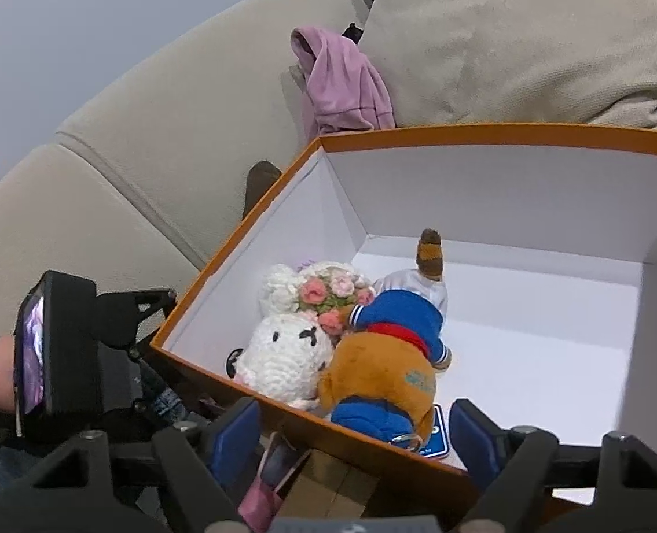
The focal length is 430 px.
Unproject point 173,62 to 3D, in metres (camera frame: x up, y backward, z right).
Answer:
(0.276, -0.512, -0.209)

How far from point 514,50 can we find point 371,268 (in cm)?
27.2

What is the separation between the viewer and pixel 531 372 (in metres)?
0.250

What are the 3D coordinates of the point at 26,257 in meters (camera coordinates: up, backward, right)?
(0.016, -0.381, -0.322)

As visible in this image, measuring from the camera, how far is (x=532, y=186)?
0.888ft

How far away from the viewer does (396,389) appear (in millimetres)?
236

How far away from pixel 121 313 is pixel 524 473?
292mm

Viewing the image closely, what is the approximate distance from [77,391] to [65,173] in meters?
0.334

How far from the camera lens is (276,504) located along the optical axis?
20.3 centimetres

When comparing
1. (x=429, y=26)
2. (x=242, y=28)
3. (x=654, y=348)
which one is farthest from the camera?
(x=242, y=28)

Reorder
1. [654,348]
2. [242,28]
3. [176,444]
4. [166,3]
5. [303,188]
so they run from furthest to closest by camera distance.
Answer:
[166,3]
[242,28]
[303,188]
[654,348]
[176,444]

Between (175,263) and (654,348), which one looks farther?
(175,263)

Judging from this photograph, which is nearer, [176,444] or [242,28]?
[176,444]

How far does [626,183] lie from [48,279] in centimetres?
34.8

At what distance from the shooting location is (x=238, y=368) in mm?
264

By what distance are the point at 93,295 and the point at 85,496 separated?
20.0 centimetres

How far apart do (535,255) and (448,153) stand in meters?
0.108

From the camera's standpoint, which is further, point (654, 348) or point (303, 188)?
point (303, 188)

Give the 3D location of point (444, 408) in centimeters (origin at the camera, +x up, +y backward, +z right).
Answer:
(-9.0, -26.0, 7.4)

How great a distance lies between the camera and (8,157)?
21.34 inches

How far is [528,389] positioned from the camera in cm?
24.3

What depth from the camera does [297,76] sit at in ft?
1.899

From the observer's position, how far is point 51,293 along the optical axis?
205 millimetres
